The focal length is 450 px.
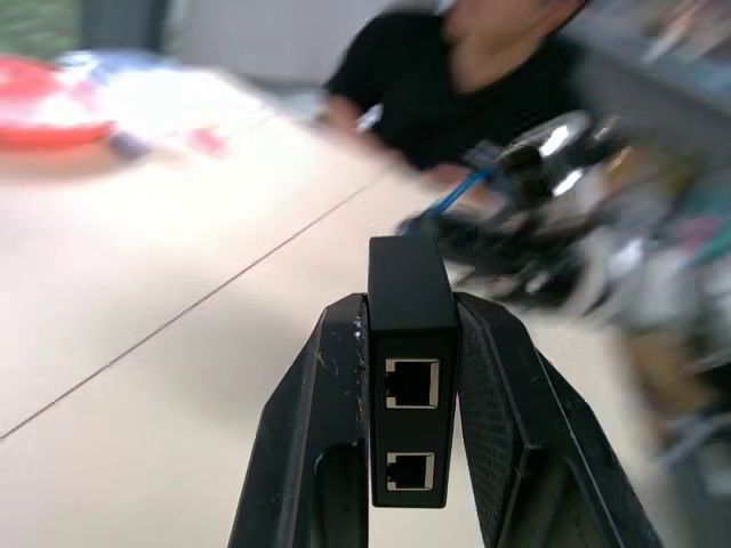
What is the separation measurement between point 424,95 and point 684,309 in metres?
0.650

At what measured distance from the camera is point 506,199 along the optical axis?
0.260 metres

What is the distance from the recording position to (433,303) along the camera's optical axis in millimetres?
87

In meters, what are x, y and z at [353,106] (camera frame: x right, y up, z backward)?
(-0.023, 0.326, -0.854)

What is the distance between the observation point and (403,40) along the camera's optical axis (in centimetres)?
81.5

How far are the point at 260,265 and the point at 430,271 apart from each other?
25.4cm

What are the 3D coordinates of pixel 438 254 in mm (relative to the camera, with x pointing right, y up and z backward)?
(17, 5, -104)

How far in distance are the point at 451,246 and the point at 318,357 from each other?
6.37 inches

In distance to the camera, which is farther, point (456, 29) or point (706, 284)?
point (456, 29)

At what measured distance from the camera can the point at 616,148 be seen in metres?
0.238

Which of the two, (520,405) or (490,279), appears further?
(490,279)

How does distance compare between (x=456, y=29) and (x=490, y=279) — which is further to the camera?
(x=456, y=29)

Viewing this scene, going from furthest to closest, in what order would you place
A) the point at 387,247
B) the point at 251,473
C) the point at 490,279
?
the point at 490,279
the point at 387,247
the point at 251,473

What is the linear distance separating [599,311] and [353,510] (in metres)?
0.240

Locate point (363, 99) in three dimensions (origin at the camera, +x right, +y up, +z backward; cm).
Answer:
(-0.3, 33.7, -84.9)

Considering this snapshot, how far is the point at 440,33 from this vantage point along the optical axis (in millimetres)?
804

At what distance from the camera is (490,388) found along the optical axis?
6.7 centimetres

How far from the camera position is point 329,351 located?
7.2cm

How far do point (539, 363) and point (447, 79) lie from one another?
83.5 centimetres

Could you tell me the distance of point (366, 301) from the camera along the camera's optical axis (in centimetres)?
8.9

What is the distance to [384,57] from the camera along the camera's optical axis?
825mm

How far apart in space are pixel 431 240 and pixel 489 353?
0.045 m

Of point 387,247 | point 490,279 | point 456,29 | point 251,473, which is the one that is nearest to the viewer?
point 251,473
